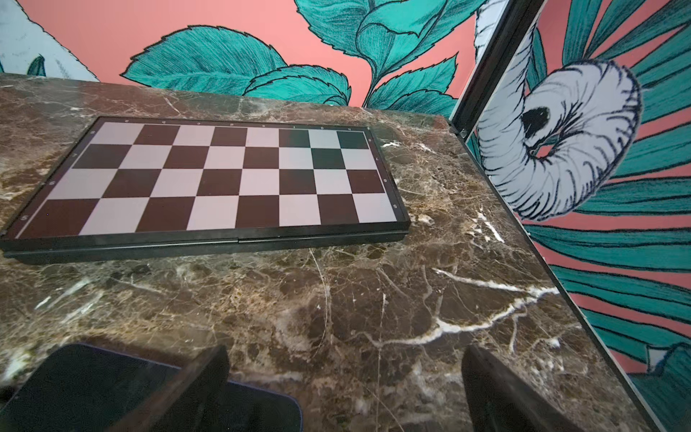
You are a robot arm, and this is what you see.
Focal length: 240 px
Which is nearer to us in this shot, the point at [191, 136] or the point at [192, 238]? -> the point at [192, 238]
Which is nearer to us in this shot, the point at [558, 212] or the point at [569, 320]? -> the point at [569, 320]
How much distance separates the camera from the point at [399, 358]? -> 16.7cm
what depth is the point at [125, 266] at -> 17.8cm
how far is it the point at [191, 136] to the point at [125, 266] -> 12.2cm
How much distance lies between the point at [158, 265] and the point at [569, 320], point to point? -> 33.5cm
